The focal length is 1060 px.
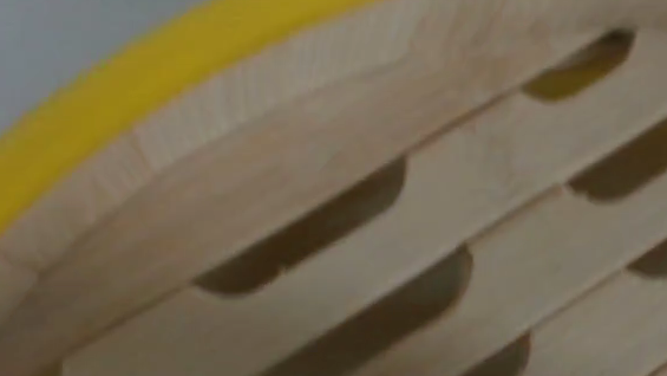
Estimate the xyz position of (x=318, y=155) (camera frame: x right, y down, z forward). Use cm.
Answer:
(-0.2, -0.4, 13.9)

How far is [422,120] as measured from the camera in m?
0.142

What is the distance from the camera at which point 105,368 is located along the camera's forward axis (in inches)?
5.23

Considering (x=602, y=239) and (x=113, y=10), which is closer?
(x=602, y=239)

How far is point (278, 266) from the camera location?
0.138m

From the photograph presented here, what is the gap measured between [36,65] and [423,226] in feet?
0.211

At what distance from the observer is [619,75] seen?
0.144 m

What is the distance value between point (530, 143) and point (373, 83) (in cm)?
2.2

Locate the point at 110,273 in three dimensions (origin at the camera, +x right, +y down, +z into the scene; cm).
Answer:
(-2.7, 1.1, 13.5)

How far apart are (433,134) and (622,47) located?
0.096ft

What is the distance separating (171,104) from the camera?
0.127 m

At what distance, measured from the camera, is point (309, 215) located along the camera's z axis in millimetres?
138

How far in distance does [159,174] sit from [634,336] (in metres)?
0.065

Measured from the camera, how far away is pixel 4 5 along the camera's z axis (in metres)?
0.168

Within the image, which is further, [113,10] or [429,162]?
[113,10]

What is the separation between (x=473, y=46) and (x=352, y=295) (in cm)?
3.7

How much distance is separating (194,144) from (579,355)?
5.6 cm

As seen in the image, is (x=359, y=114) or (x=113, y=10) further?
(x=113, y=10)

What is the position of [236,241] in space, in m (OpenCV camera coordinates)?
(-0.012, 0.007, 0.137)

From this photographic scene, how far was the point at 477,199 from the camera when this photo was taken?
14.1 cm

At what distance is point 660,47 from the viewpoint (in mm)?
145
